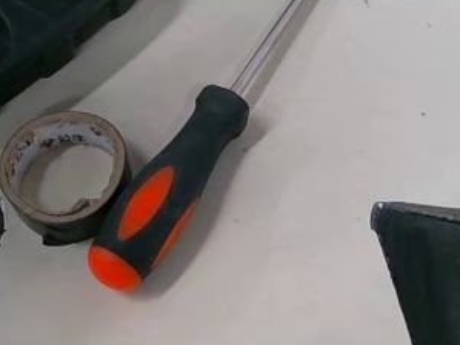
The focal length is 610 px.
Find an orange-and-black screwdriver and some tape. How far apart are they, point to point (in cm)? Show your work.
Orange-and-black screwdriver: at (146, 221), depth ≈ 21.1 cm
Tape: at (77, 224), depth ≈ 22.7 cm
Difference in the image plane ≈ 2.6 cm
Depth difference = 22.7 − 21.1 = 1.6 cm
Distance = √(difference in the image plane² + depth difference²) = √(2.6² + 1.6²) = 3.1 cm
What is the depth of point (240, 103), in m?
0.24
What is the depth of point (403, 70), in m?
0.26
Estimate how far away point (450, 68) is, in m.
0.26
